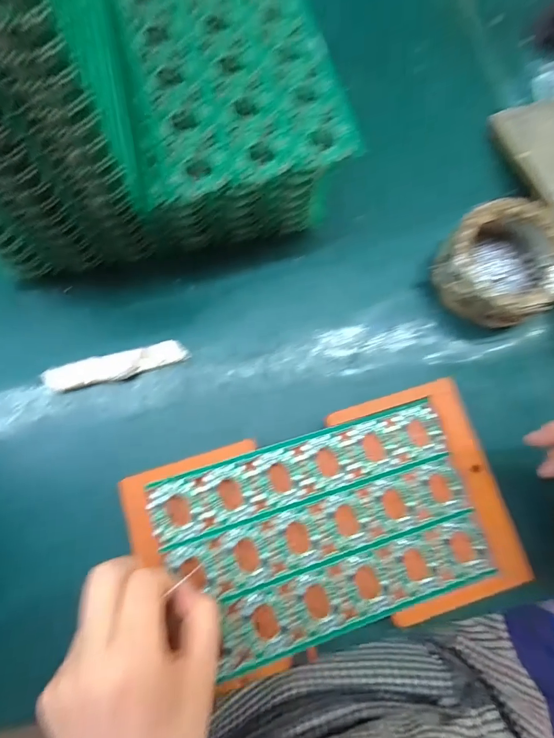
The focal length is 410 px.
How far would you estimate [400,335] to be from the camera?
1.026ft

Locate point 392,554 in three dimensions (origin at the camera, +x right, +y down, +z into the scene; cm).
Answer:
(7.6, 12.1, 26.6)

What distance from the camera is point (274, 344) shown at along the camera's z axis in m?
0.317

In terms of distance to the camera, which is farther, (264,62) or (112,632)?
(264,62)

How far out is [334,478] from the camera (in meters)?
0.275

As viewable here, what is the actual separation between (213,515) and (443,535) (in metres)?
0.153

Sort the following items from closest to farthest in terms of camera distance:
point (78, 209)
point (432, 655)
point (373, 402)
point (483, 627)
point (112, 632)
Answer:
point (112, 632)
point (78, 209)
point (373, 402)
point (432, 655)
point (483, 627)

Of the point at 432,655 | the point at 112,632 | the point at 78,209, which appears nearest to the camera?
the point at 112,632

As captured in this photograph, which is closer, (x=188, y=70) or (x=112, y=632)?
(x=112, y=632)

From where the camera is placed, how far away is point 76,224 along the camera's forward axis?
0.871 feet

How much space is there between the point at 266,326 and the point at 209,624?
20.1 centimetres

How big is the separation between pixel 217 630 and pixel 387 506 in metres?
0.129

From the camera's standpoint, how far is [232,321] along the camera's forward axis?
320 mm

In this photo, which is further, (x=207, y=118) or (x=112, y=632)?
(x=207, y=118)

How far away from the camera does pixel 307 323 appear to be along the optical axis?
32.3cm

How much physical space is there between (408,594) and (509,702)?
0.188 meters

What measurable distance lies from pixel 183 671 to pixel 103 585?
0.058m

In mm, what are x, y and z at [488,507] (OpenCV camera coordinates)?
(142, 93, 274)

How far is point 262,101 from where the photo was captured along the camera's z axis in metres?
0.255

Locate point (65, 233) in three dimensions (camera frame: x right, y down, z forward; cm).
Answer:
(-14.1, -9.0, 27.2)

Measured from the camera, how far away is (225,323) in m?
0.319

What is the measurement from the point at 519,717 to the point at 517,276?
36.0 centimetres

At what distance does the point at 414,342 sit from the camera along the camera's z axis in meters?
0.311
